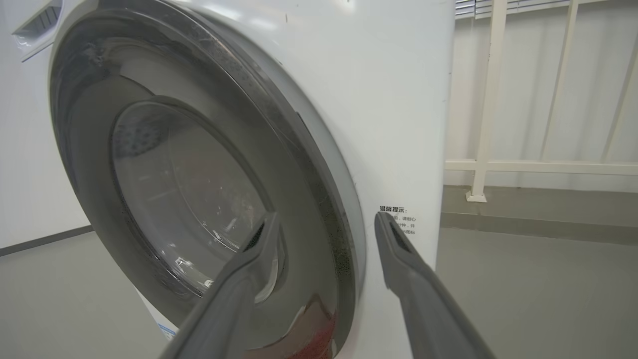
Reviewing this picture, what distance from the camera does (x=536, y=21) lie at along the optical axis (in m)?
0.68

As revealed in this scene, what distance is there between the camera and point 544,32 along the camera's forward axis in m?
0.68

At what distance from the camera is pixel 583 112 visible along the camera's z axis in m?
0.72

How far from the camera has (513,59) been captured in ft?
2.39

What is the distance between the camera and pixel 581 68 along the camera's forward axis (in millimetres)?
681

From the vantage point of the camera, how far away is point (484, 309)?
1.921 ft
